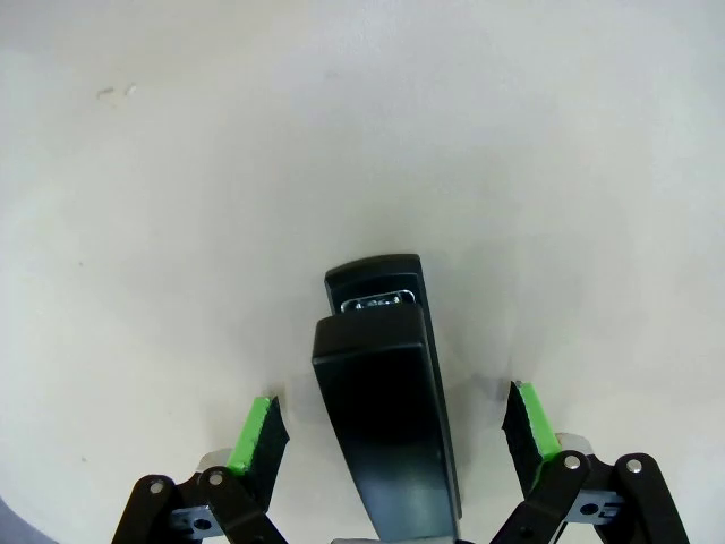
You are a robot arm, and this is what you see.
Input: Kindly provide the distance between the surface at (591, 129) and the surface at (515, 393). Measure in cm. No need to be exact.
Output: Approximately 10 centimetres.
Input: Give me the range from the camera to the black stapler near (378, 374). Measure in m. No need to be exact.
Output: That's 0.10 metres.
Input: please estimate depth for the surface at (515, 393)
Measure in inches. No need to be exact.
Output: About 5 inches from the camera.
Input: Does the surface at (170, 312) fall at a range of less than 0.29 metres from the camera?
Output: yes
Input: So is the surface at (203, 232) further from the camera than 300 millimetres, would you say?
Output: no
